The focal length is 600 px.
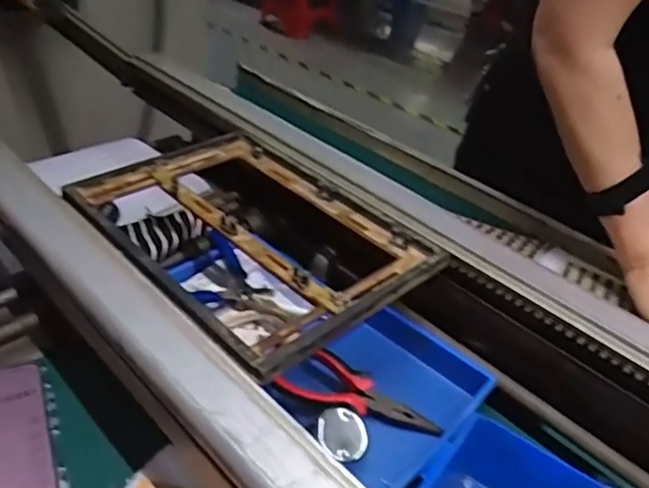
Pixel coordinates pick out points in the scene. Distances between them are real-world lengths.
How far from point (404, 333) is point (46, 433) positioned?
0.313 metres

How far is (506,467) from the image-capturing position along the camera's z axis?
0.472 m

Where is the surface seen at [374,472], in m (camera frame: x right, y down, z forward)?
(0.037, 0.170, 0.444)

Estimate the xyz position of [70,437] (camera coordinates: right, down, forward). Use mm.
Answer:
(-205, 156, 481)

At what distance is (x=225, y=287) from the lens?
23.64 inches

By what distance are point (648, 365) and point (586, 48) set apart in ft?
0.876

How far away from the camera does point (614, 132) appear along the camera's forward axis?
1.753 ft

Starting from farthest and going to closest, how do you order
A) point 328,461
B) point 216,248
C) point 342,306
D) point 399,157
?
point 399,157
point 216,248
point 342,306
point 328,461

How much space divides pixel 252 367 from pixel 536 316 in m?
0.246

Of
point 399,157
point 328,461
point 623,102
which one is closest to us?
point 328,461

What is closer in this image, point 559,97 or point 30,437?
point 30,437

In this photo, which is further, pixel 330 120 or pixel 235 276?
pixel 330 120

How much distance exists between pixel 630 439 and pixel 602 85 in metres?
0.345

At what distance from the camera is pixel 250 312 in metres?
0.553

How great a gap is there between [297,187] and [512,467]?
331 millimetres

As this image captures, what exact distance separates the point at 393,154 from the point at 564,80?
0.319m

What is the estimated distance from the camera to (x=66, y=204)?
56.3 centimetres

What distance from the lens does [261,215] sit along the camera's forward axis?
0.683m

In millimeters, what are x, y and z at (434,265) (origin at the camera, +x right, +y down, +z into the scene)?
(96, 19, 522)

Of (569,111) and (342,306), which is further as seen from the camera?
(569,111)

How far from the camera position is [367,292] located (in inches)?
19.56

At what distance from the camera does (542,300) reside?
0.495m

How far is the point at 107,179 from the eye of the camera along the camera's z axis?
590 mm
